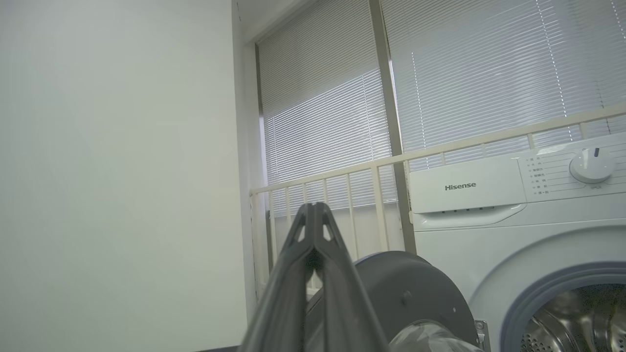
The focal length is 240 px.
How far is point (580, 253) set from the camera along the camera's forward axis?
14.64 inches

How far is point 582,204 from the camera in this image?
0.375 metres

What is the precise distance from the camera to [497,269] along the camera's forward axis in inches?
17.12

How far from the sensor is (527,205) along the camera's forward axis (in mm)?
419

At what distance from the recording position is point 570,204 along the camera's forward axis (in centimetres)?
38.4

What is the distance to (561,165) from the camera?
39.8 cm

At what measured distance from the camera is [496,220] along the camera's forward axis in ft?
1.457

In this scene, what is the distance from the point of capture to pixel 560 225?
38.9 cm

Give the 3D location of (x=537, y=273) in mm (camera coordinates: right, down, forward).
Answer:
(392, 180, 403)

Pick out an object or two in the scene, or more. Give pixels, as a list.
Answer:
- pale wall (122, 146)

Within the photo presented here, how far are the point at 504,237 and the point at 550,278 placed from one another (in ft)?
0.302

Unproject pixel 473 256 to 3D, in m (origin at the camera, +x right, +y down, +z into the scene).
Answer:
(0.311, 0.168, 0.458)
